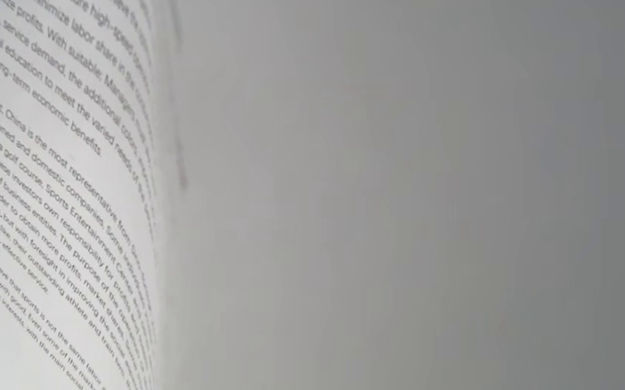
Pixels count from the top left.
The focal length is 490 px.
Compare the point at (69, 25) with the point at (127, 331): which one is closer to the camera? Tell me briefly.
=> The point at (69, 25), it seems.
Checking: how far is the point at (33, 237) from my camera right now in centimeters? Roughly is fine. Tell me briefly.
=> Estimated at 15cm.
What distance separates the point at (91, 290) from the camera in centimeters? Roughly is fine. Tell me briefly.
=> Around 15cm.
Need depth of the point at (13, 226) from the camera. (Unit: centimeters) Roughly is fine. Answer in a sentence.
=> That's 15cm.
